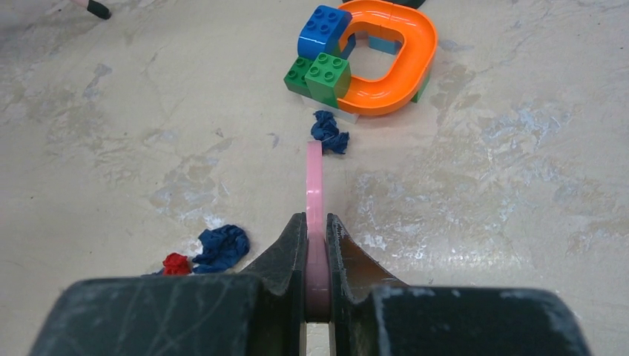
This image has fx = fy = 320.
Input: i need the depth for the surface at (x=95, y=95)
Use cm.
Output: 43.9 cm or so.
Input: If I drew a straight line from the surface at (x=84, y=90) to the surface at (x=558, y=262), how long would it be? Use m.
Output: Just about 0.590 m.
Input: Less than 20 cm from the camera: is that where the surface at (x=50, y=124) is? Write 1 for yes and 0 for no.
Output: 0
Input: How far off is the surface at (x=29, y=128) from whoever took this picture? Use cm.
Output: That's 44.3 cm.
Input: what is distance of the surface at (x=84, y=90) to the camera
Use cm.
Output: It's about 44.6 cm away.
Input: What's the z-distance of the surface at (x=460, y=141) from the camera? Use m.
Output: The depth is 0.312 m.
